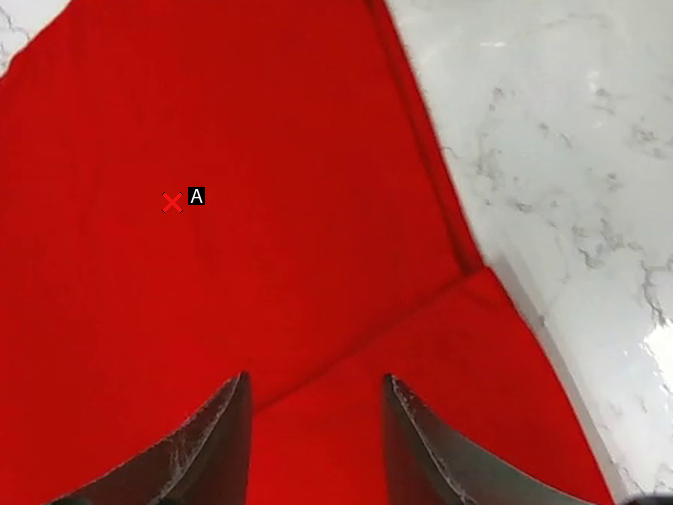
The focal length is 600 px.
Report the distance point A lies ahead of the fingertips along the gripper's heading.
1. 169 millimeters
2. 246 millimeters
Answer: 1
